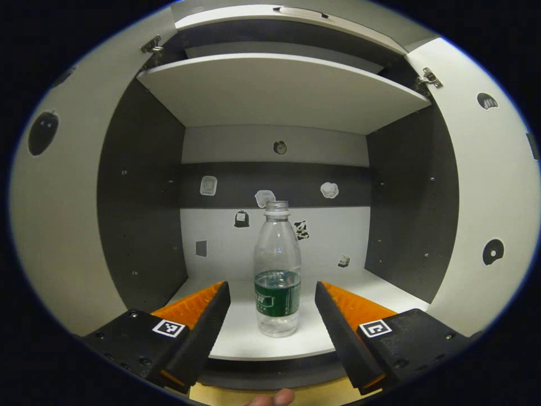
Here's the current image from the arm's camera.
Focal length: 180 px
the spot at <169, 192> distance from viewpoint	32.8 cm
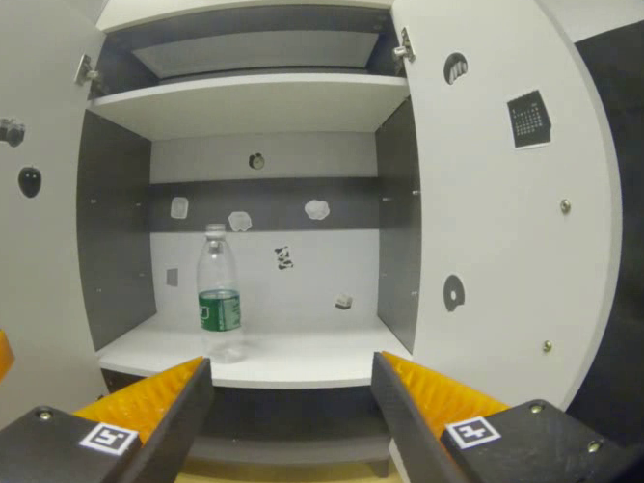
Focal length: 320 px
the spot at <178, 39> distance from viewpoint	37.4 cm
